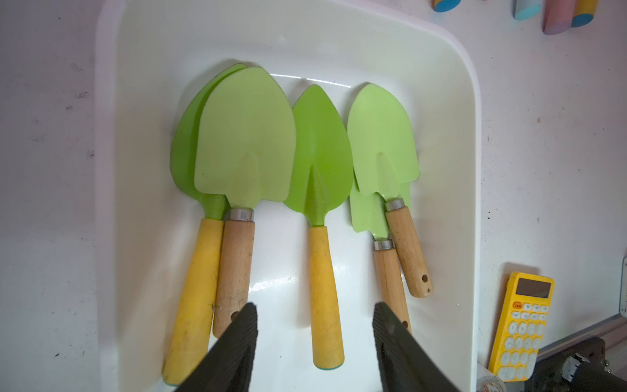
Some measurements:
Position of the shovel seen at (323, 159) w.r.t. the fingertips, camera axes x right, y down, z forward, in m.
[0.008, -0.078, 0.099]

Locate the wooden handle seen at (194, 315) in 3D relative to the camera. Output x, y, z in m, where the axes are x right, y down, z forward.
[-0.078, 0.075, 0.143]

